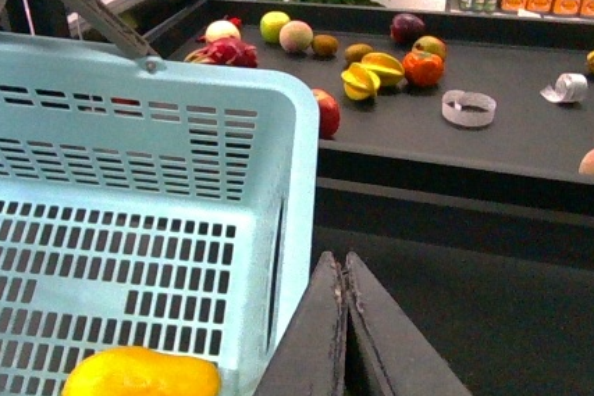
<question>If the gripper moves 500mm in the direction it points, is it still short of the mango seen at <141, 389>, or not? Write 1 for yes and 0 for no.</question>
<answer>0</answer>
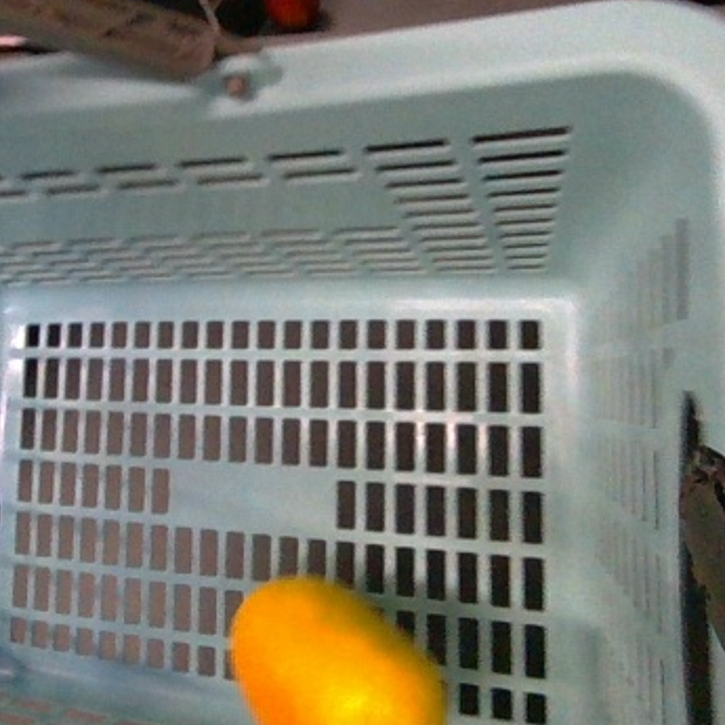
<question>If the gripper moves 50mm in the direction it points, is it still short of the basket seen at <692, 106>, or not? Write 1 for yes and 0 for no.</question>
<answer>1</answer>
